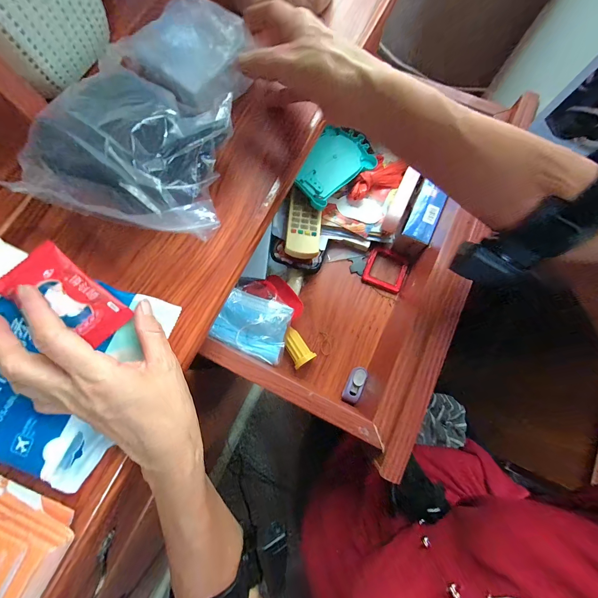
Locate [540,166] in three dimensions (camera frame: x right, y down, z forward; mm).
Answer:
(162, -89, 177)

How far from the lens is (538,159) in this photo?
175 millimetres

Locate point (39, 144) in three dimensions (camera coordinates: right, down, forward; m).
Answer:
(-0.212, -0.126, 0.215)

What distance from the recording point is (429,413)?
0.403 meters

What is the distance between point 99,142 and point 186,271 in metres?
0.115

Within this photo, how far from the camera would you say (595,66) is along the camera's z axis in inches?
11.31

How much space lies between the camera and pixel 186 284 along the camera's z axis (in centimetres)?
25.0

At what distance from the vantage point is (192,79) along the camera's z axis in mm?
261

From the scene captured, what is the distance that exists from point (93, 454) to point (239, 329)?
18.2cm

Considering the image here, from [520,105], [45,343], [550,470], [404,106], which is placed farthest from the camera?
[550,470]

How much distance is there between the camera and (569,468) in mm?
399

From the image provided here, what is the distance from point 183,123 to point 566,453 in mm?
655

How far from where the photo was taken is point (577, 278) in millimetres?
196

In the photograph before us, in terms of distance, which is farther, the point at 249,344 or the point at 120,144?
the point at 249,344

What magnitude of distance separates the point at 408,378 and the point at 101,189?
0.331 metres

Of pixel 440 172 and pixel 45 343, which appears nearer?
pixel 45 343

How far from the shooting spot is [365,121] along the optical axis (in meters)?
0.221

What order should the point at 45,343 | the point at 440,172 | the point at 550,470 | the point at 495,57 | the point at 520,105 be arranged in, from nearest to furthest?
the point at 45,343 → the point at 440,172 → the point at 520,105 → the point at 550,470 → the point at 495,57

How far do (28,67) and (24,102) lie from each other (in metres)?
0.051

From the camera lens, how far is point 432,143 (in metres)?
0.203

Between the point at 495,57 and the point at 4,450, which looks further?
the point at 495,57

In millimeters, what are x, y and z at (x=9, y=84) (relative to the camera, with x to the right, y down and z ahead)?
(-224, -166, 204)
